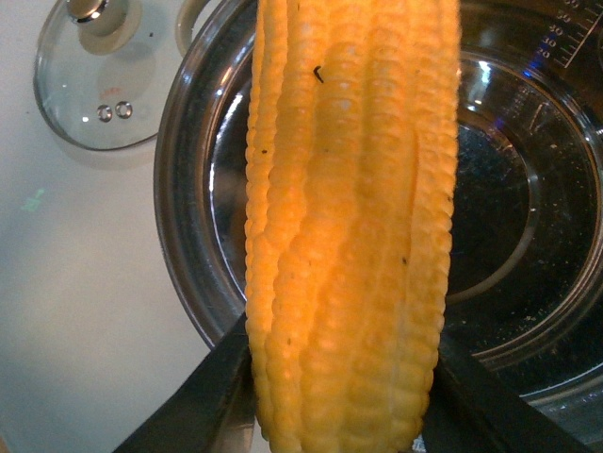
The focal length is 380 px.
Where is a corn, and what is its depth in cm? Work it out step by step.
Location: (352, 132)
Endpoints: (246, 223), (450, 228)
Size in pixels = √((450 − 246)² + (228 − 223)²) = 204 px
True size ≈ 4.1 cm
Depth = focal length × true size ÷ size in pixels = 380 × 4.1 ÷ 204 = 7.6 cm
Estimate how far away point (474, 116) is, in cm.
24.4
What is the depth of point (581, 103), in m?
0.209
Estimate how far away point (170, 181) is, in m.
0.178
